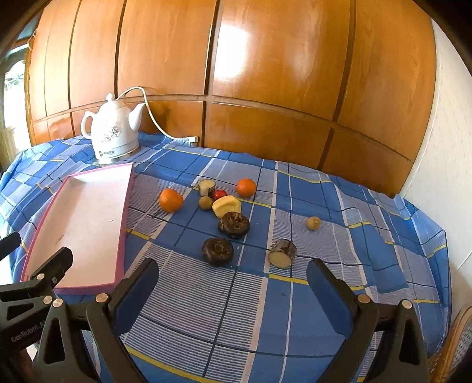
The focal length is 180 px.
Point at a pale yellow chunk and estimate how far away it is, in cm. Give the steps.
Pixel: (227, 206)
Edge pixels: (212, 210), (241, 202)
Apparent size = sqrt((241 - 212)**2 + (210 - 202)**2) = 30 px
Physical size ~ 5.0 cm
Depth = focal length * physical size / apparent size = 180 * 5.0 / 30 = 30.0 cm
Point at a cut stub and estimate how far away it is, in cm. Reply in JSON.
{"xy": [282, 253], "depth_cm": 22.4}
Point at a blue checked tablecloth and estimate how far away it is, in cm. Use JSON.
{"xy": [295, 309], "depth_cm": 19.0}
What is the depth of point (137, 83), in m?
0.451
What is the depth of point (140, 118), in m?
0.413
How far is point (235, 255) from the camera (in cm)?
25.1
